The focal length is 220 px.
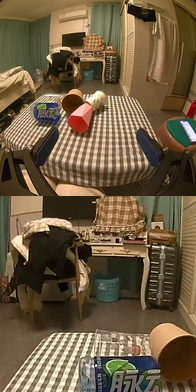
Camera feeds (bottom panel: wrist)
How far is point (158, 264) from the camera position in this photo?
2.221m

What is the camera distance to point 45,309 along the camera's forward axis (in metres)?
2.325

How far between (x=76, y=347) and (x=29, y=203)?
9.320 ft

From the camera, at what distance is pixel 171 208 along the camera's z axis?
2.450 meters

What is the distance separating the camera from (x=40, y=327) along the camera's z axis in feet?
6.179

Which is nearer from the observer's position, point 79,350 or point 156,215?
point 79,350

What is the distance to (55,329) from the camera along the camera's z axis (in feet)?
6.001

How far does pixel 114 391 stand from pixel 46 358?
199mm

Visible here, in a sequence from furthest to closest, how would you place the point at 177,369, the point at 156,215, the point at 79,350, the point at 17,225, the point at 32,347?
the point at 17,225 > the point at 156,215 > the point at 32,347 > the point at 79,350 > the point at 177,369

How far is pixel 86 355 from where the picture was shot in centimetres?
42.4

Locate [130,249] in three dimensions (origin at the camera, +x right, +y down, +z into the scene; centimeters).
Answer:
(32.6, -46.8, 223.9)

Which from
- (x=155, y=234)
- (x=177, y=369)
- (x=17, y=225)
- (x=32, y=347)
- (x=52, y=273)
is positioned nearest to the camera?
(x=177, y=369)

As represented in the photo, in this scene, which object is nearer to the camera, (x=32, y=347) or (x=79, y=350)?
(x=79, y=350)

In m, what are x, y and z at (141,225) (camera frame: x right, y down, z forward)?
(0.479, -0.810, 2.433)

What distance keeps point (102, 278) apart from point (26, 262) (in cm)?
112.7

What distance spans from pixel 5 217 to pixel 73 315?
1920mm

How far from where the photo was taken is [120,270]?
265.7 centimetres

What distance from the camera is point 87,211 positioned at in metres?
2.598

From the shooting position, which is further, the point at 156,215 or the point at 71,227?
the point at 156,215

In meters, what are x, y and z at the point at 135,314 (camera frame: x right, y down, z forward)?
(0.380, 0.204, 2.200)

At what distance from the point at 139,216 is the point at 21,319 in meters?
1.737

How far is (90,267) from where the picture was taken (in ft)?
8.976

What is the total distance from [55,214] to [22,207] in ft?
1.859
